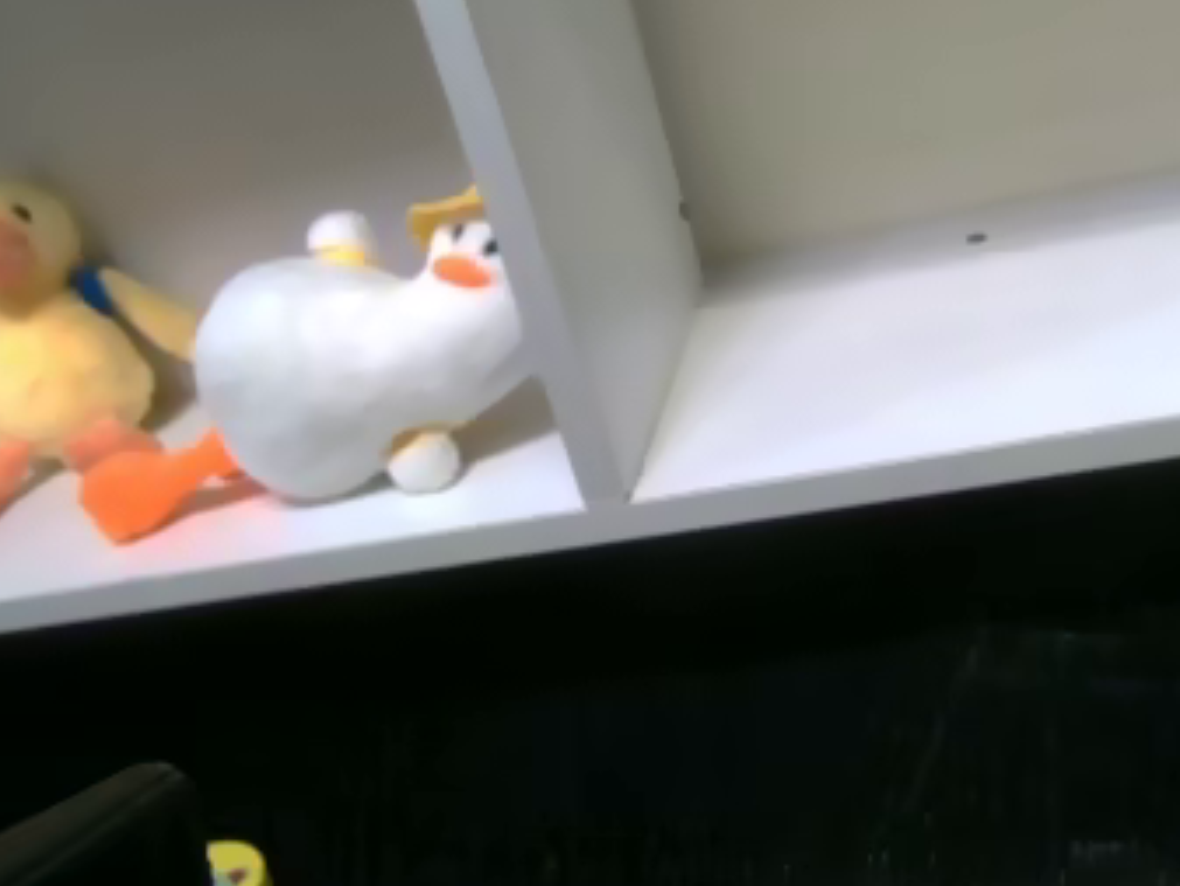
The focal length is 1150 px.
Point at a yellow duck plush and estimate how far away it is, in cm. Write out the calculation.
Location: (61, 383)
Edge pixels: (9, 501), (73, 214)
Apparent span = √((73 - 9)² + (501 - 214)²) = 294 px
Actual span ≈ 11.3 cm
Depth = focal length · actual span / apparent span = 1150 · 11.3 / 294 = 44.2 cm
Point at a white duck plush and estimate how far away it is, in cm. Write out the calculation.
Location: (355, 358)
Edge pixels: (274, 260), (316, 498)
Apparent span = √((316 - 274)² + (498 - 260)²) = 242 px
Actual span ≈ 7.6 cm
Depth = focal length · actual span / apparent span = 1150 · 7.6 / 242 = 36.1 cm
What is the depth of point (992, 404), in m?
0.33
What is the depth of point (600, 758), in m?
0.36
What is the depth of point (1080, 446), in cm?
30.2
